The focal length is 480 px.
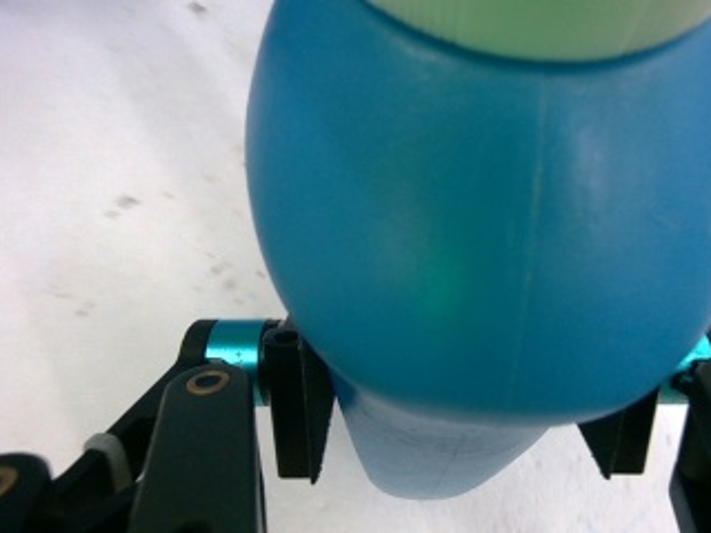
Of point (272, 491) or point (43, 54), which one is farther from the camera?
point (43, 54)

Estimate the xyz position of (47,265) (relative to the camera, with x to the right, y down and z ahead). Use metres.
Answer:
(-0.150, -0.001, 0.248)

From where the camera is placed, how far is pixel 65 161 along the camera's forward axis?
27.3 cm

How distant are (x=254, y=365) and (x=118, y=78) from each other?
27.6cm

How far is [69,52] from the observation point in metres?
0.306

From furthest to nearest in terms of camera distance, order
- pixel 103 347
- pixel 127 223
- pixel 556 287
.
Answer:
pixel 127 223
pixel 103 347
pixel 556 287

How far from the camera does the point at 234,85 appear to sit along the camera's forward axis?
0.290 metres

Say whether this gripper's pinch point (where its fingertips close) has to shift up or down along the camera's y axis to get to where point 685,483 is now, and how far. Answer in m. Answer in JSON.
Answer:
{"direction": "down", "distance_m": 0.025}

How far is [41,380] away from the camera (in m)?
0.225

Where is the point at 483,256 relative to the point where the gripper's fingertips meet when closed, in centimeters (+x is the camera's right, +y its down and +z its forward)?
(-0.4, -0.7, -6.0)

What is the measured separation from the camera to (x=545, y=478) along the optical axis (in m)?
0.196

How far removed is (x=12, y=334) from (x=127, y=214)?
75 mm

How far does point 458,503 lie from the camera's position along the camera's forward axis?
0.637 ft

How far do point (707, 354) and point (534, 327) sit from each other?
0.043 metres

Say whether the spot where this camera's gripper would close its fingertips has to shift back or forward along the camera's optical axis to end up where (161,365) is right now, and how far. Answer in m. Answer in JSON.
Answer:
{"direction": "forward", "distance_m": 0.113}

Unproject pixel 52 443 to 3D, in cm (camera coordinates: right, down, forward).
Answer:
(-12.8, 7.5, 21.4)

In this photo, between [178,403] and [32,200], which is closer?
[178,403]

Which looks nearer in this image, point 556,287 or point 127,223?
point 556,287

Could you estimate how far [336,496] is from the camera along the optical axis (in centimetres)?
19.8

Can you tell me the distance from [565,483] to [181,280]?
197 millimetres

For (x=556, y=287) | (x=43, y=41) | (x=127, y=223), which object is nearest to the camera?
(x=556, y=287)

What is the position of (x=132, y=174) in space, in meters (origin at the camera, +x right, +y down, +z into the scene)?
(-0.119, -0.049, 0.267)

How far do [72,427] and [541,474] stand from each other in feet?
0.658

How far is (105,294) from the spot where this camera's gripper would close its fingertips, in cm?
18.8

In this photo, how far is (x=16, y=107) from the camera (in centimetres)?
28.9

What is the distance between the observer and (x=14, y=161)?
27.4 centimetres
